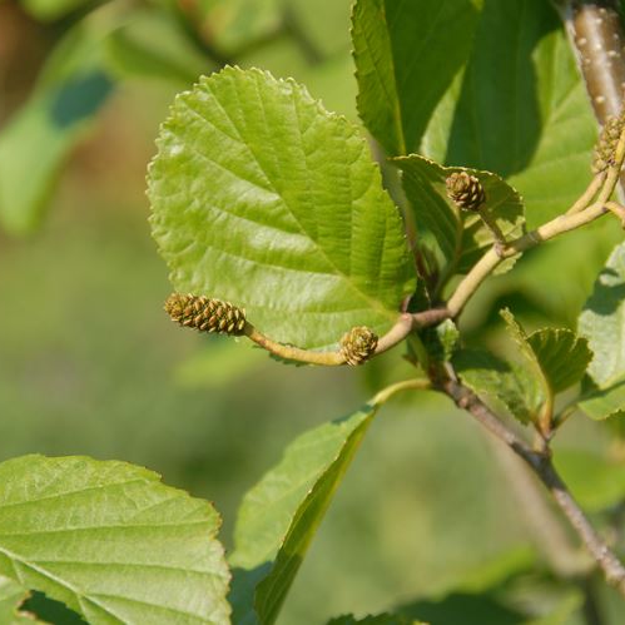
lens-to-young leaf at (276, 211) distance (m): 0.420
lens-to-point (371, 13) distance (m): 0.407
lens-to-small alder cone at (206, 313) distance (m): 0.392
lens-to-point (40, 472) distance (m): 0.399
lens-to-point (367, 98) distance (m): 0.413
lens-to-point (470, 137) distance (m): 0.457
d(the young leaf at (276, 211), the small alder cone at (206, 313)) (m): 0.039
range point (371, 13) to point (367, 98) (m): 0.019
